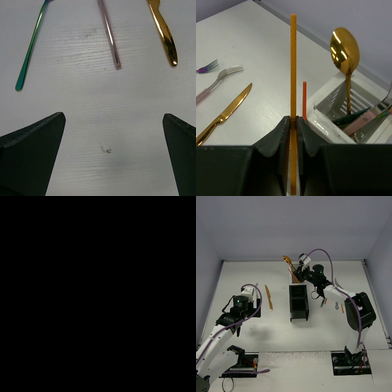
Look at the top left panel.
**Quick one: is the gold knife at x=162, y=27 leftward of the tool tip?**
no

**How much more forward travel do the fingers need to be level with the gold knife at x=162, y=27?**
The gold knife at x=162, y=27 lies ahead of the gripper tips, along the gripper axis, by 17.1 cm.

